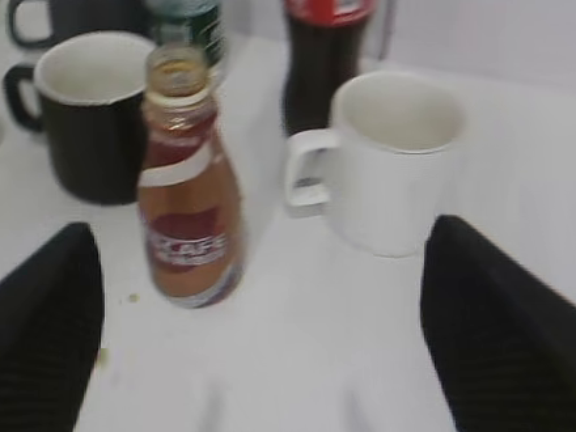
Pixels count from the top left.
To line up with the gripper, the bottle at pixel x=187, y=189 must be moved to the right in this image.
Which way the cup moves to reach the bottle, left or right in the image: left.
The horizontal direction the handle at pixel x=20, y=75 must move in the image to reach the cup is right.
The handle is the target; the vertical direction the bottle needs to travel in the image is up.
